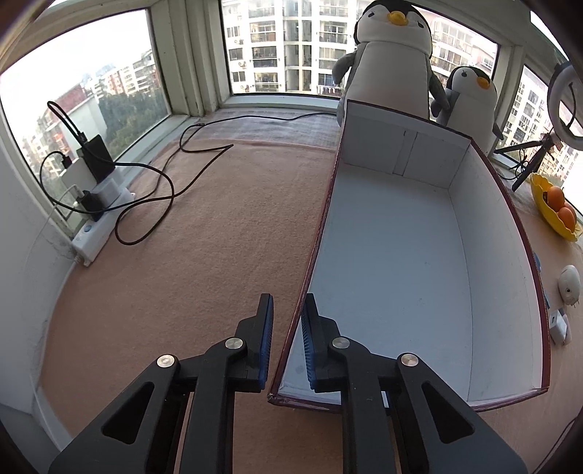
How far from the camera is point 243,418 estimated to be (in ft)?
0.45

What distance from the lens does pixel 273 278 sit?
0.692 feet

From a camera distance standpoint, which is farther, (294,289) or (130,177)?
(130,177)

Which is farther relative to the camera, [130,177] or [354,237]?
[130,177]

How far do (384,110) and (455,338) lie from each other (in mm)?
273

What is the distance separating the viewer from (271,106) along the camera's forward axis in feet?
1.49

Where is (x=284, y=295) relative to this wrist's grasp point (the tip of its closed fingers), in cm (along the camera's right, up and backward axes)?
(-0.3, -1.4, -7.0)

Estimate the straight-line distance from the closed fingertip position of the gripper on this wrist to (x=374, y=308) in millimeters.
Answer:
102

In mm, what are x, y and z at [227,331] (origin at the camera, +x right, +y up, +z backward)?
(-53, -78, -181)

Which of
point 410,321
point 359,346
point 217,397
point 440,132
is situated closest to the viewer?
point 217,397

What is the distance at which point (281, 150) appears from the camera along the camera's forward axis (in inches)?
13.35

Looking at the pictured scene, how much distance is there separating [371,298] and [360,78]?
0.34m

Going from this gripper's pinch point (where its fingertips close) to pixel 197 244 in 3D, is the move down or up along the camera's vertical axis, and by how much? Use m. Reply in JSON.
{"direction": "up", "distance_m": 0.032}

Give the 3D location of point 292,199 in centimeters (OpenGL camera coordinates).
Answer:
(0.6, 5.2, -27.2)

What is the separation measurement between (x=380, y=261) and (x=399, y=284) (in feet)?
0.10

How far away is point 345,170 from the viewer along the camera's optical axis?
0.30 m

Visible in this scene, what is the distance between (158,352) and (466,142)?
438mm

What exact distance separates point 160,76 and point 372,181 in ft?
1.66

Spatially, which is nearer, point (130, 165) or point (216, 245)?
point (216, 245)

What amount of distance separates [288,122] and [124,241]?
36.3 cm

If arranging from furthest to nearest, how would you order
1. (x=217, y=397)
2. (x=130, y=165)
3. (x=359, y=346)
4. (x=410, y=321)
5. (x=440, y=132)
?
(x=130, y=165) > (x=440, y=132) > (x=410, y=321) > (x=359, y=346) > (x=217, y=397)

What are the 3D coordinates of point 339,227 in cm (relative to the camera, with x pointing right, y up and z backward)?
(5.7, 1.6, -24.3)

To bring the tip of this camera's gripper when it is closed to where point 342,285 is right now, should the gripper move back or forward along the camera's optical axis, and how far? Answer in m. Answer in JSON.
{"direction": "forward", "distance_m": 0.073}

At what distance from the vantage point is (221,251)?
23.0 centimetres

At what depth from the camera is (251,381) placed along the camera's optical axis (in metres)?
0.07

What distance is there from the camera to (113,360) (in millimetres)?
154

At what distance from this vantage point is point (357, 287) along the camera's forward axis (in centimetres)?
20.2
